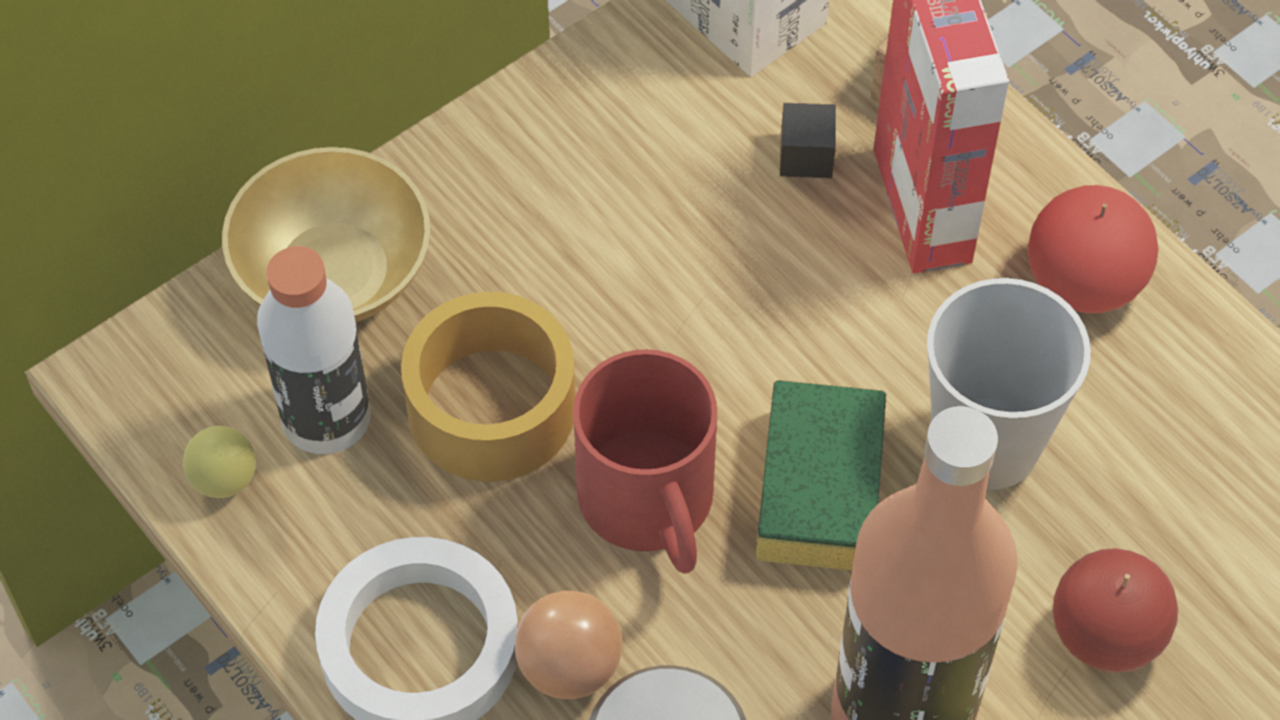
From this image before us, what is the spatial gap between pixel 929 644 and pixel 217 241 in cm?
100.1

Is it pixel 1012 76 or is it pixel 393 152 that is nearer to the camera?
pixel 393 152

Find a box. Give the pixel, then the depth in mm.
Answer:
[939,126], 1397 mm

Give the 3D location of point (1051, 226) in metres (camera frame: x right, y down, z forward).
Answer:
(0.233, -0.075, 1.470)

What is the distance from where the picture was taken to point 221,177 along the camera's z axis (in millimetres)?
2010

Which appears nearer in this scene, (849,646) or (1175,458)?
(849,646)

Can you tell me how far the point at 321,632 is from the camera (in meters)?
1.378

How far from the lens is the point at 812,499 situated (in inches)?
55.41

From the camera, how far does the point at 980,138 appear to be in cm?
141.5

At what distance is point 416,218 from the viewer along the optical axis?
150.6cm

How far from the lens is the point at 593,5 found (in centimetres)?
270.9

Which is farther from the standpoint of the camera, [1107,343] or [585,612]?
[1107,343]

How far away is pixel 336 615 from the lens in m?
1.383

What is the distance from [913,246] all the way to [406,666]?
0.382 metres

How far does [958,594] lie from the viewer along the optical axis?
118.9 cm

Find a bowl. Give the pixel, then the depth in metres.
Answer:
[333, 220], 1.536 metres

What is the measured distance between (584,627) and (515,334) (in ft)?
0.674

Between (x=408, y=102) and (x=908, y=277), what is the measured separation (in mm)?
701

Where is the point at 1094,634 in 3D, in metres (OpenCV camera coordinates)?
(0.236, 0.143, 1.351)
